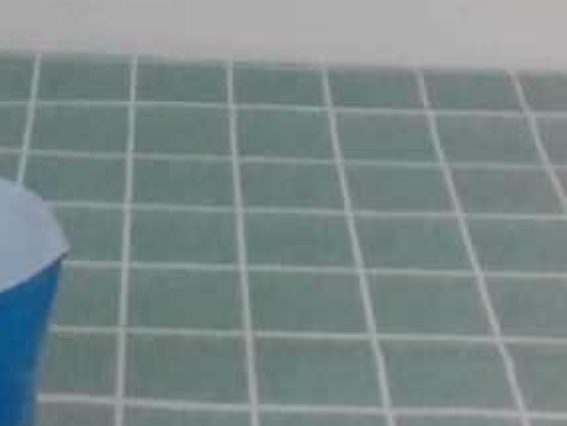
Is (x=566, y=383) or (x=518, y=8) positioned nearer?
(x=566, y=383)

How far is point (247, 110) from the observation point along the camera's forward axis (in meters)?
0.53

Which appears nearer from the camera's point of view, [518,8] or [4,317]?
[4,317]

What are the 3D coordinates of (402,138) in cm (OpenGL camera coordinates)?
(5.1, 3.2, -52.7)

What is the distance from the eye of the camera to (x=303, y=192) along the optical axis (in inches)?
19.27

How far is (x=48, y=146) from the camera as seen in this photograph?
1.621 feet

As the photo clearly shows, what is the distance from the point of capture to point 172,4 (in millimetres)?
547

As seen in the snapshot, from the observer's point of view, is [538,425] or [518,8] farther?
[518,8]

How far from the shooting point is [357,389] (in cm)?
40.6

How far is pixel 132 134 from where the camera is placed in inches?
19.97

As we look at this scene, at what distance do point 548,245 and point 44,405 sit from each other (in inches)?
8.29

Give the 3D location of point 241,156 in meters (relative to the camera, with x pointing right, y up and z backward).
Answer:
(-0.017, 0.024, -0.504)

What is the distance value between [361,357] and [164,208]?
10.4 centimetres

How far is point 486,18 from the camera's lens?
566mm

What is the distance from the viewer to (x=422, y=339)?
0.43 meters

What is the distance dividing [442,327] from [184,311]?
93 mm

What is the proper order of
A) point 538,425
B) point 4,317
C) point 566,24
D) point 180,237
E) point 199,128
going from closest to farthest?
point 4,317
point 538,425
point 180,237
point 199,128
point 566,24

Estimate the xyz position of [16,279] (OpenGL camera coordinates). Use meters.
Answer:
(-0.065, -0.016, -0.289)

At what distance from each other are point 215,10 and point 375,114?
0.09 meters

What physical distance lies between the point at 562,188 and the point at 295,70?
0.13m

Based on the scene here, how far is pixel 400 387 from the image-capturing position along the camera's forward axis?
409mm

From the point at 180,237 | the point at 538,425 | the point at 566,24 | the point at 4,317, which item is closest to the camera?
the point at 4,317

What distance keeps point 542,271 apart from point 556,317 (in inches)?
0.97
